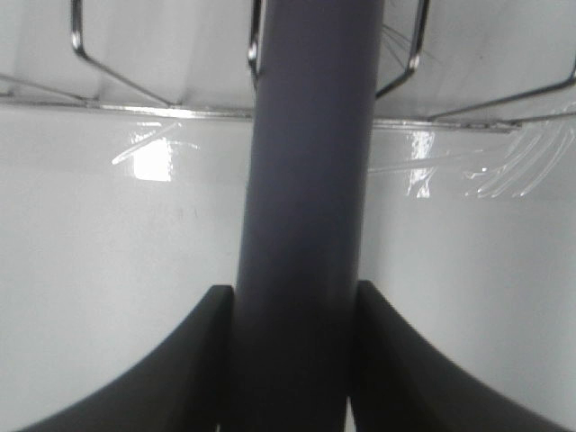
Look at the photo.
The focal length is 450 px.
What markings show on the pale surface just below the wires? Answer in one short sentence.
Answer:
It has bright, shiny reflections and streaks of light.
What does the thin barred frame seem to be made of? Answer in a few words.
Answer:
Shiny metal wire
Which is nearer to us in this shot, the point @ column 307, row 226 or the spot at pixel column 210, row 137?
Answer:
the point @ column 307, row 226
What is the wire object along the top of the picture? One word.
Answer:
rack
